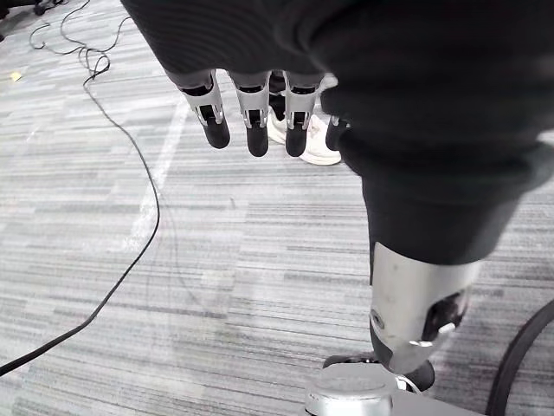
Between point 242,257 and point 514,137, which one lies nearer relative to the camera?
point 514,137

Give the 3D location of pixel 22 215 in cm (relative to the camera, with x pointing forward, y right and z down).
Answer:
(84.9, -85.6, -0.3)

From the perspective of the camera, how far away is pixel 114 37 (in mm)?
1277

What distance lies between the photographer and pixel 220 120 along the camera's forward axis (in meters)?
0.154

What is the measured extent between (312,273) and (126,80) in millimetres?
1130

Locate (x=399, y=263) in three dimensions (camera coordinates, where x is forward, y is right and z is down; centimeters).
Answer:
(8.1, 3.5, 1.5)

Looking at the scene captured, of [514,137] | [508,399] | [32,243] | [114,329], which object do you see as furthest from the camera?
[32,243]

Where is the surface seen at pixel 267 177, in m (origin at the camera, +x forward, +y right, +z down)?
(0.729, -0.046, -0.109)

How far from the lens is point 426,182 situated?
0.063 metres

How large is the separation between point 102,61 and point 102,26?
13.35 inches

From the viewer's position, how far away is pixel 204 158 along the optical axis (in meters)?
0.810

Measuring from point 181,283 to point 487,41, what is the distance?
0.676 metres

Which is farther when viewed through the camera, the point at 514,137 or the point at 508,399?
the point at 508,399

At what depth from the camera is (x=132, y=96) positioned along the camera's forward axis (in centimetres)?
103.6

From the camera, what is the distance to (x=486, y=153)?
0.057 meters

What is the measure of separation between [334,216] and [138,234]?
0.534 metres

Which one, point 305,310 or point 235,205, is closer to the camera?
point 305,310

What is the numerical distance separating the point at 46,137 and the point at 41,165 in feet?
0.499

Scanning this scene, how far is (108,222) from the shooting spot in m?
0.768

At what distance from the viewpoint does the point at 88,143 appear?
37.46 inches

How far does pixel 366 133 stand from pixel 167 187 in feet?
2.655

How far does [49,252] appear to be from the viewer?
760mm

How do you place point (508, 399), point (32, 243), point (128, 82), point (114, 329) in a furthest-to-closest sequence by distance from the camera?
point (128, 82) > point (32, 243) > point (114, 329) > point (508, 399)
